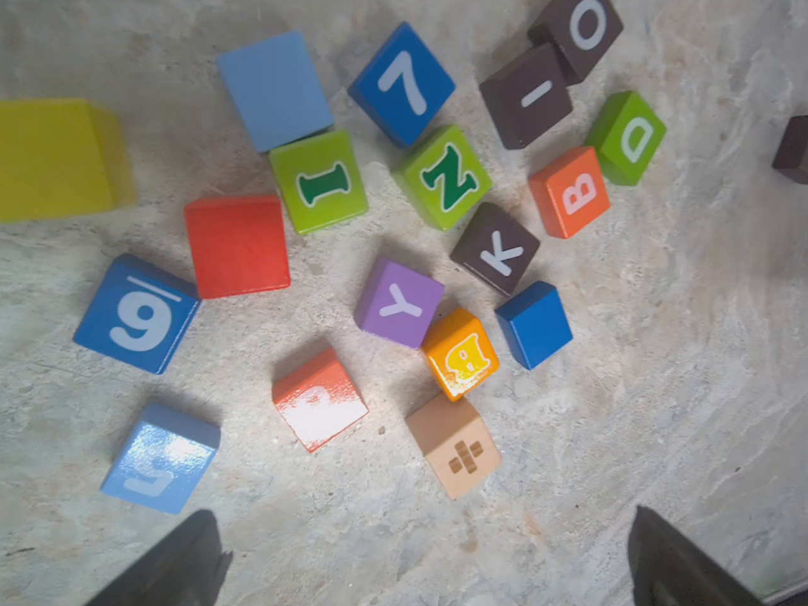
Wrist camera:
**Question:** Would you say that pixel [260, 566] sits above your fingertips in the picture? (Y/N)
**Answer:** N

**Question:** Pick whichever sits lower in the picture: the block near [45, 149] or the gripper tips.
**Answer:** the gripper tips

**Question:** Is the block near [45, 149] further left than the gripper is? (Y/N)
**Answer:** Y

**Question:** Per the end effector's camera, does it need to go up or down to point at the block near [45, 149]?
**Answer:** up

